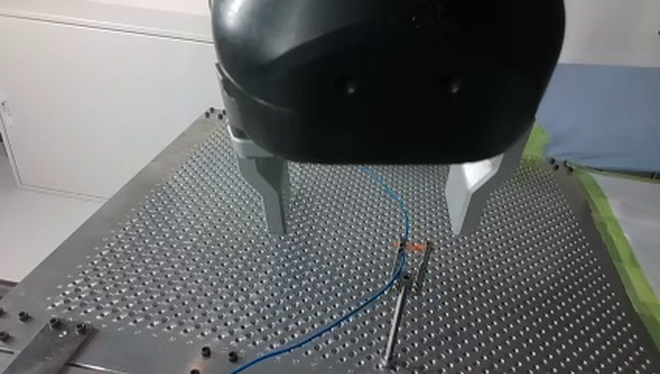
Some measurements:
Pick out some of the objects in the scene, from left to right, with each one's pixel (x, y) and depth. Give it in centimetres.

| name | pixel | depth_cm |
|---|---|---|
| metal bar | [50, 351] | 49.3 |
| white cabinet | [94, 91] | 166.3 |
| metal rod | [405, 284] | 46.6 |
| green tape | [537, 139] | 104.0 |
| blue panel | [595, 116] | 118.9 |
| white cabinet | [598, 31] | 141.3 |
| green tape | [638, 290] | 68.2 |

